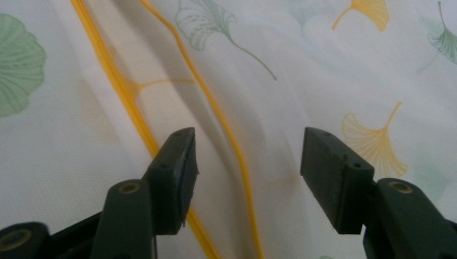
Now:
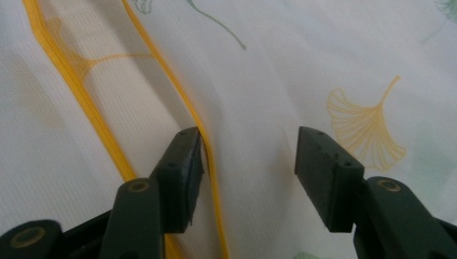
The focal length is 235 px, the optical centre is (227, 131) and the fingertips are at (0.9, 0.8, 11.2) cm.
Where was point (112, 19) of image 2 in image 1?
[156, 47]
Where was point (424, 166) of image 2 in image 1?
[423, 181]
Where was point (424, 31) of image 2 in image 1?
[420, 62]
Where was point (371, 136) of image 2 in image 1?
[378, 154]
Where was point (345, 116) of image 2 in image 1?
[356, 136]
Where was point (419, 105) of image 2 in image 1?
[418, 126]
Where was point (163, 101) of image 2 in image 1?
[199, 120]
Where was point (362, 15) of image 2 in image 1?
[368, 47]
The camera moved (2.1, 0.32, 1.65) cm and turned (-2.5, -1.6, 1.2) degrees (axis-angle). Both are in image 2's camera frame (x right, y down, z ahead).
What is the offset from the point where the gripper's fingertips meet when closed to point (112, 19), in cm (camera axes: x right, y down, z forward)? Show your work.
Match in image 1: (156, 47)
Lens distortion: small
With the camera's turn undone = (156, 47) rotated by (2.5, 1.6, -1.2) degrees = (160, 37)
Disparity in x = 160 − 112 = 48 px
Pixels from centre = 160 − 227 = -67 px
Depth = (focal length × move right − pixels from centre × move ahead) / disparity = (235 × 2.1 − (-67) × 1.65) / 48 = (493.5 − (-110.55)) / 48 = 604.05 / 48 = 12.6 cm
Right of the camera = (x − centre x) × depth / focal length = (112 − 227) × 12.6 / 235 = -6.2 cm
Down from the camera = (y − centre y) × depth / focal length = (19 − 131) × 12.6 / 235 = -6.0 cm
From the fingertips = (right, down, depth) − fingertips = (-6.2, -6.0, 12.6) − (0.9, 0.8, 11.2) = (-7.1, -6.8, 1.4) cm
Between the fingers? no
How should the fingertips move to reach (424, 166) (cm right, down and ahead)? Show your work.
Match in image 1: (423, 181)
Lens distortion: small
With the camera's turn undone = (423, 181) rotated by (2.5, 1.6, -1.2) degrees = (434, 167)
Disparity in x = 434 − 424 = 10 px
Pixels from centre = 434 − 227 = 207 px
Depth = (focal length × move right − pixels from centre × move ahead) / disparity = (235 × 2.1 − 207 × 1.65) / 10 = (493.5 − 341.55) / 10 = 151.95 / 10 = 15.2 cm
Right of the camera ≈ 12.9 cm
Down from the camera ≈ 2.3 cm
From the fingertips = (right, down, depth) − fingertips = (12.9, 2.3, 15.2) − (0.9, 0.8, 11.2) = (12.0, 1.5, 4.0) cm
Between the fingers? no
